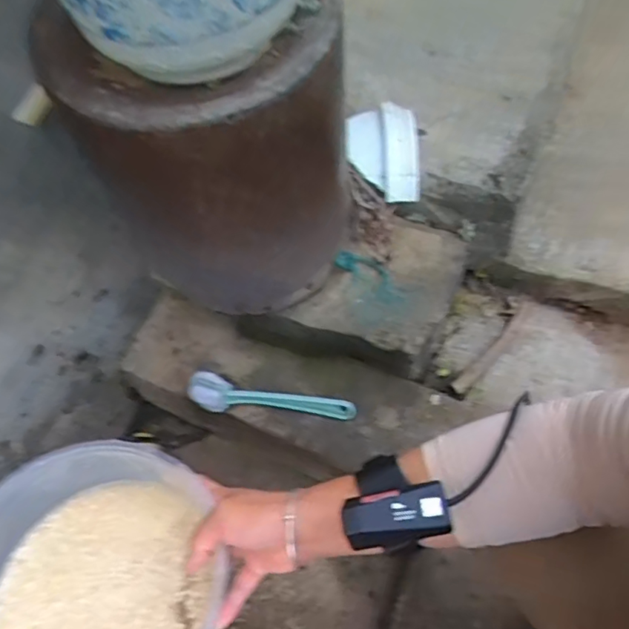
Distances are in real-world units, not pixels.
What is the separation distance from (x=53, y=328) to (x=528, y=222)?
66.4 centimetres

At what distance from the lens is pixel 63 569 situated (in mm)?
477

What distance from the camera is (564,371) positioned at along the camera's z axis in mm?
776

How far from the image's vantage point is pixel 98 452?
46.7 centimetres

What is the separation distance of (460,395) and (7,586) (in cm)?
54.7

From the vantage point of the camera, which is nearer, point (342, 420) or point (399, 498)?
point (399, 498)

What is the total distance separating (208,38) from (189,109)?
5.1 cm

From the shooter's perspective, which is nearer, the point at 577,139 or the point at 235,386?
the point at 235,386

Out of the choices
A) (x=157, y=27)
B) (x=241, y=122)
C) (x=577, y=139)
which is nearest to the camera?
(x=157, y=27)

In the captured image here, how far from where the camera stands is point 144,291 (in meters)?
0.761

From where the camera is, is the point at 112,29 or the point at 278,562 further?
the point at 278,562

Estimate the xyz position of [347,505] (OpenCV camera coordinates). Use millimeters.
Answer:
(22, 126, 362)

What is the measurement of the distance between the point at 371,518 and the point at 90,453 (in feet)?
0.846

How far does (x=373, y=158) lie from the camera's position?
70.5 centimetres

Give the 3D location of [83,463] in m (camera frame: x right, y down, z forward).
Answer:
(-0.200, 0.130, 0.474)

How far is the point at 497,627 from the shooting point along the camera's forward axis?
22.91 inches

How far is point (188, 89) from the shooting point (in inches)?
16.11

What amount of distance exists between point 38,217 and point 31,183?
39 mm

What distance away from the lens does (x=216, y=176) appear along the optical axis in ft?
1.424

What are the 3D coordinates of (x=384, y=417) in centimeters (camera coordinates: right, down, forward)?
(8.8, 13.0, 68.7)

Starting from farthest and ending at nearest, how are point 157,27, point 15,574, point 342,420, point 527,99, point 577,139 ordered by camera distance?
point 577,139 > point 527,99 > point 342,420 > point 15,574 > point 157,27

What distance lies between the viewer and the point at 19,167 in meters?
0.535

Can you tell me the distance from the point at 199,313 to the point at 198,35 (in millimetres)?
469
